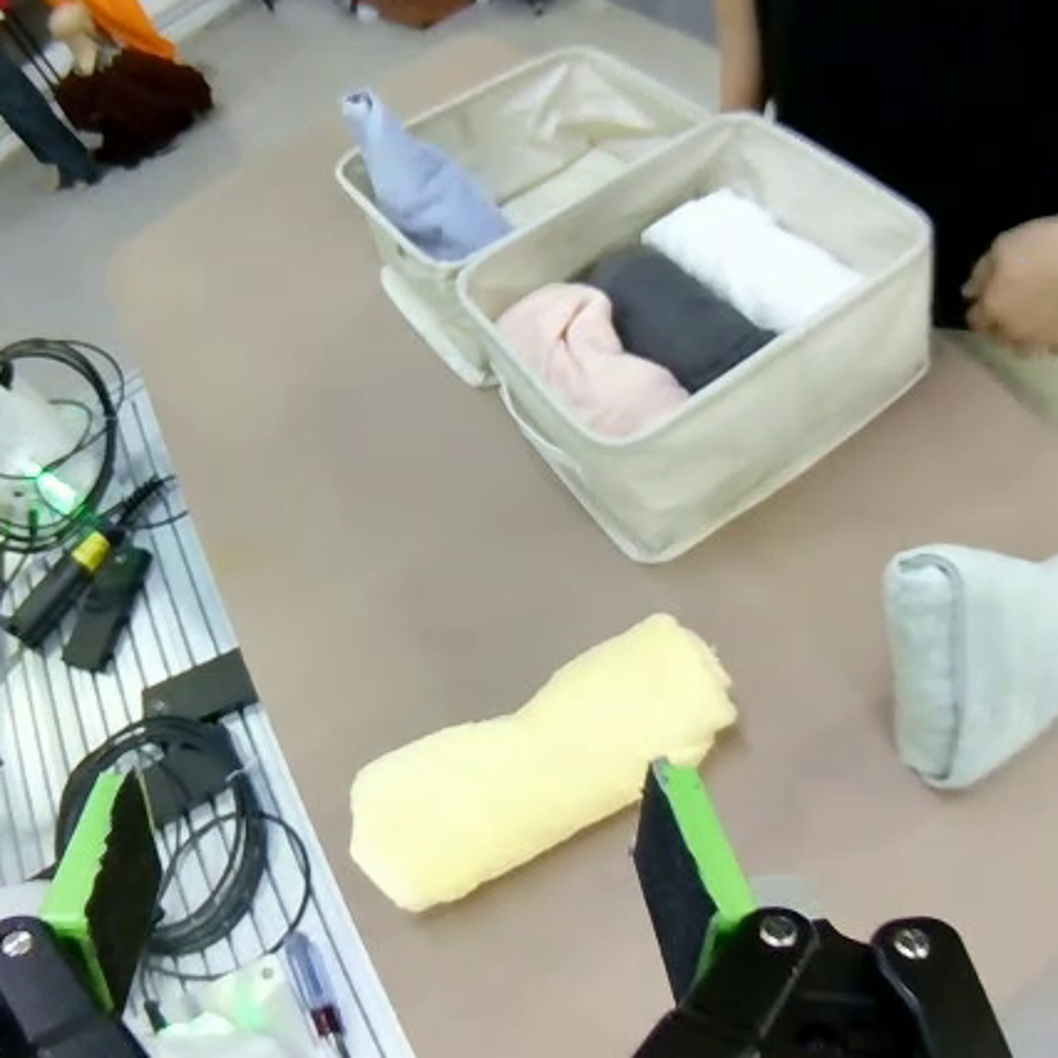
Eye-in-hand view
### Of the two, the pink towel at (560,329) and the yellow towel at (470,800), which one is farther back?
The pink towel.

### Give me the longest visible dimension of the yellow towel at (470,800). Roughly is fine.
24 centimetres.

